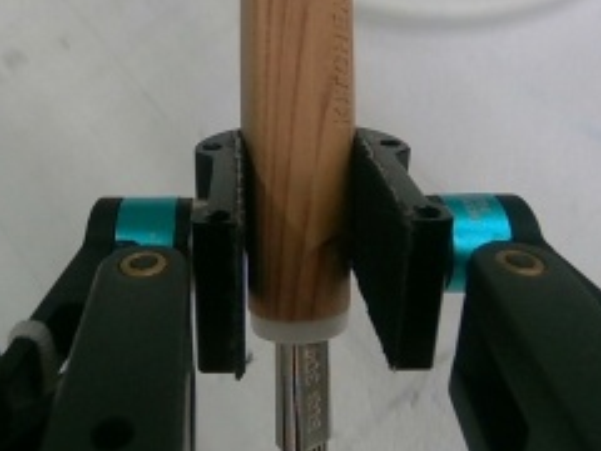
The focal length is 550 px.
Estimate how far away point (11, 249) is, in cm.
18.8
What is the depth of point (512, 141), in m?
0.186
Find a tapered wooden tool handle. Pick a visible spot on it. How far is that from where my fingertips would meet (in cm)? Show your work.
Where the fingertips would meet: at (282, 186), depth ≈ 11.2 cm
Tapered wooden tool handle: at (296, 78), depth ≈ 9.3 cm
Forward = object depth − fingertip depth = 9.3 − 11.2 = -1.9 cm
Right of the fingertips ≈ 0.1 cm
Down from the fingertips ≈ -1.9 cm
Total distance = √(forward² + right² + down²) = √((-1.9)² + 0.1² + (-1.9)²) = 2.7 cm
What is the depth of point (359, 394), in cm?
16.6
